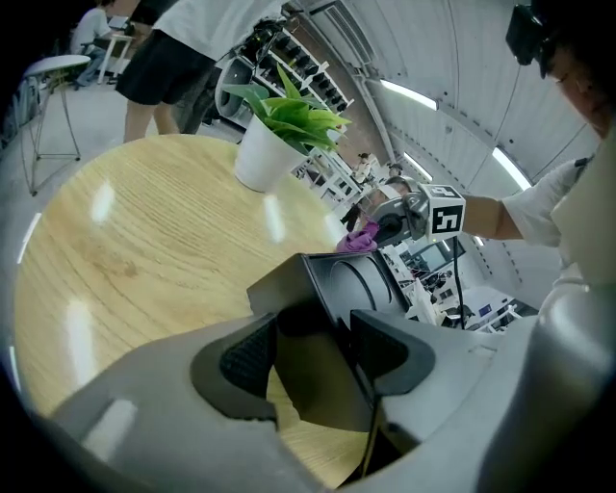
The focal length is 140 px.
Which has more distance from the camera: point [239, 220] or point [177, 283]?
a. point [239, 220]
b. point [177, 283]
a
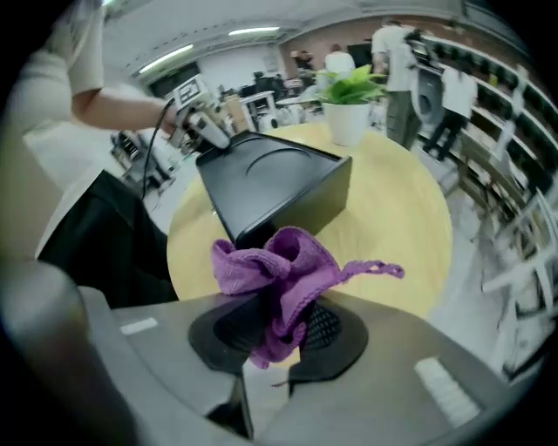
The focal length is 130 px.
Which has more distance from the camera: point [377, 218] or point [249, 154]?
a. point [377, 218]
b. point [249, 154]
b
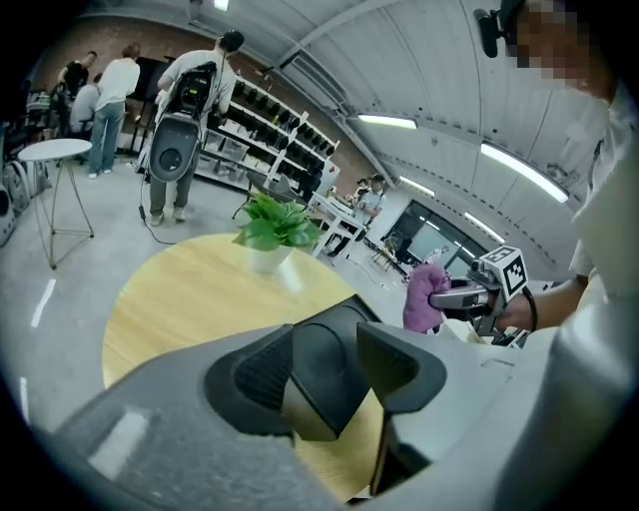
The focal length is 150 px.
Which has more distance from the camera: point [378, 221] or point [325, 162]?
a. point [378, 221]
b. point [325, 162]
a
